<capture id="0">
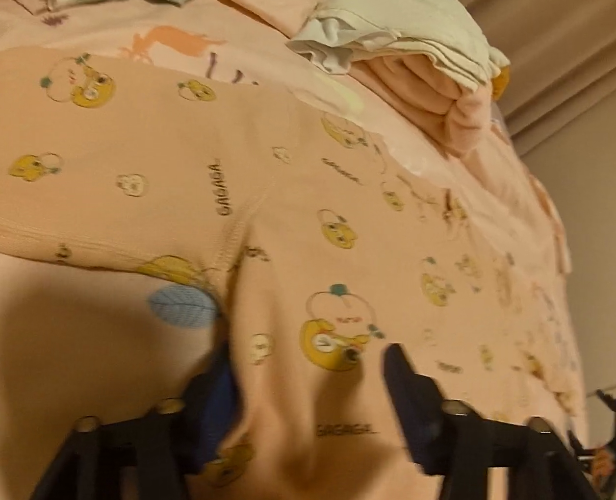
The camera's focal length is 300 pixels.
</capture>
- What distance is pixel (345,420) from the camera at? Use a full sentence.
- In this image, the depth of pixel (345,420) is roughly 0.104 meters.
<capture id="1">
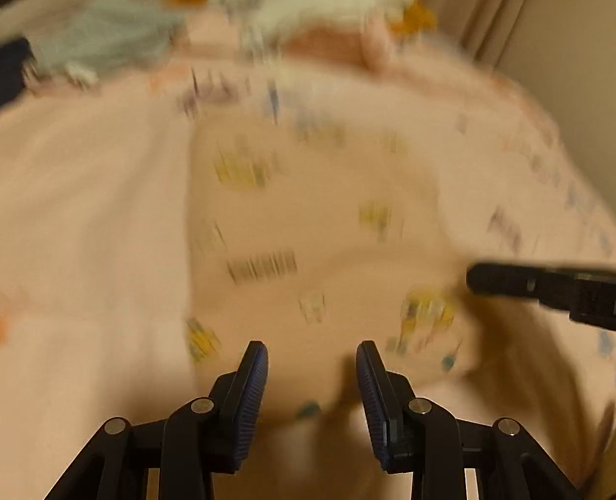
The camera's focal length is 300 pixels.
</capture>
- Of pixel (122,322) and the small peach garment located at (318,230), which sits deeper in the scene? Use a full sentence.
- Seen from the camera, of pixel (122,322) and the small peach garment located at (318,230) the further one is the small peach garment located at (318,230).
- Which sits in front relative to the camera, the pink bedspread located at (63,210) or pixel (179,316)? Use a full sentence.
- Weighing the pink bedspread located at (63,210) against pixel (179,316) for camera distance, the nearer is pixel (179,316).
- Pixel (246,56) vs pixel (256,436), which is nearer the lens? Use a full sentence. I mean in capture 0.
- Of pixel (256,436) and pixel (246,56), the one nearer the lens is pixel (256,436).
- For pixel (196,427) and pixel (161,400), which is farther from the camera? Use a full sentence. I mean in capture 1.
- Of pixel (196,427) and pixel (161,400), the camera is farther from pixel (161,400).
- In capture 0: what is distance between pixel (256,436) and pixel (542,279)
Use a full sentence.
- The distance separating pixel (256,436) and pixel (542,279) is roughly 0.673 meters.
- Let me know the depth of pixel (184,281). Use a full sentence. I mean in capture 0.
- Relative to the camera, pixel (184,281) sits at a depth of 0.111 meters.
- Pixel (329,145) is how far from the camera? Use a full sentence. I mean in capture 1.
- The z-distance from the camera to pixel (329,145) is 0.206 meters.
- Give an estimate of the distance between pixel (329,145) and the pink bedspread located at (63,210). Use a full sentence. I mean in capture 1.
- The distance from pixel (329,145) to the pink bedspread located at (63,210) is 0.194 meters.
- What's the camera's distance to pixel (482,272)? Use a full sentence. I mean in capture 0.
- The camera is separated from pixel (482,272) by 0.306 meters.
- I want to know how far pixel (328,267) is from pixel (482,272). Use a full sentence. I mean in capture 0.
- The Euclidean distance from pixel (328,267) to pixel (482,272) measures 0.237 meters.
